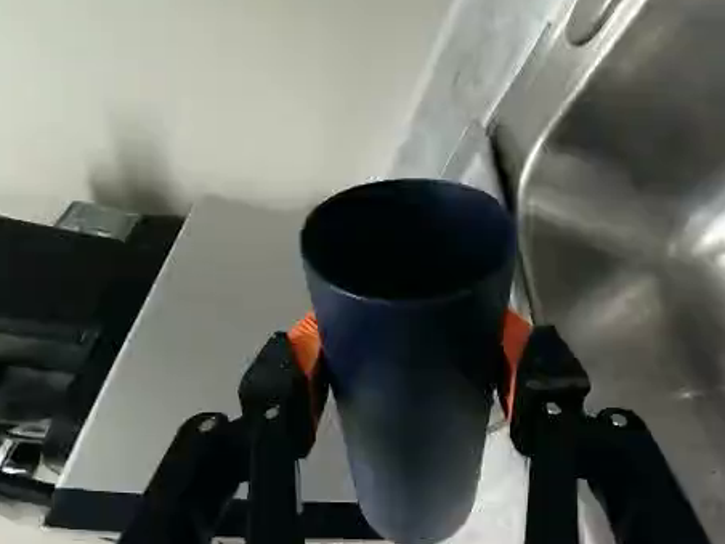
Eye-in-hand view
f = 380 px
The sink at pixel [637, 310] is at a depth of 30.2 centimeters.
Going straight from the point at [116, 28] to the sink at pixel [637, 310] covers 61.2 centimeters.
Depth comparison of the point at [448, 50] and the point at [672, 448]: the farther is the point at [448, 50].
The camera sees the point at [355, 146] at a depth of 53.7 centimeters.
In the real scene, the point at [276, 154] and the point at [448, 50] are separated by 28.2 centimeters, point to point.
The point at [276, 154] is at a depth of 56.2 centimeters.
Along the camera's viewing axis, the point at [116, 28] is 44.3 centimeters out.
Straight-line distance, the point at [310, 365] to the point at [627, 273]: 31.5 centimeters.
